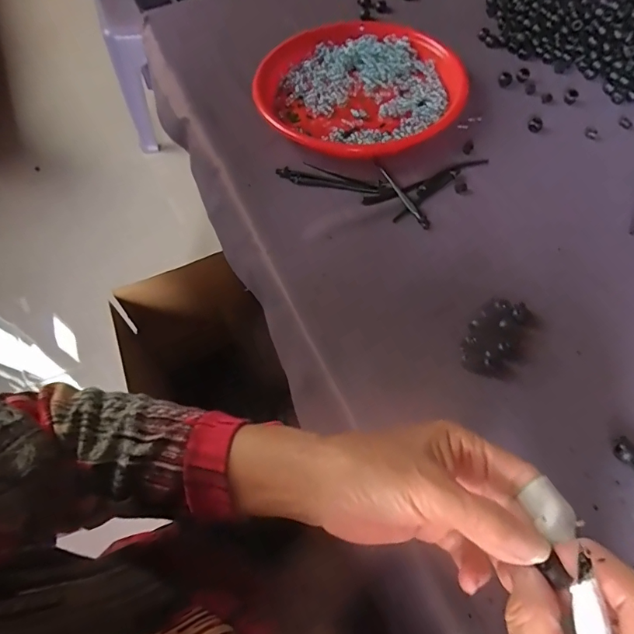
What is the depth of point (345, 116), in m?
0.549
